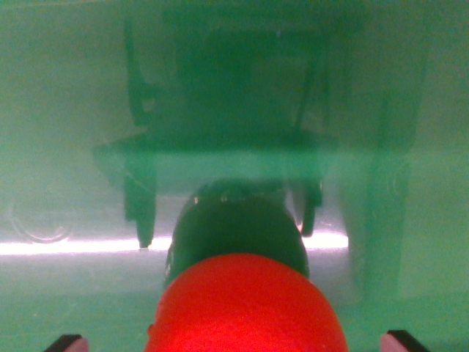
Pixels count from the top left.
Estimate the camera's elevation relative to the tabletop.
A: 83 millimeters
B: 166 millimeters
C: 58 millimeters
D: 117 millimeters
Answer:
B
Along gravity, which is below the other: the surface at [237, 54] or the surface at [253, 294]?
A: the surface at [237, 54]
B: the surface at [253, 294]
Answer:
A
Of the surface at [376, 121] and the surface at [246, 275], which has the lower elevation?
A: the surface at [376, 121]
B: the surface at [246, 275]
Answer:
A
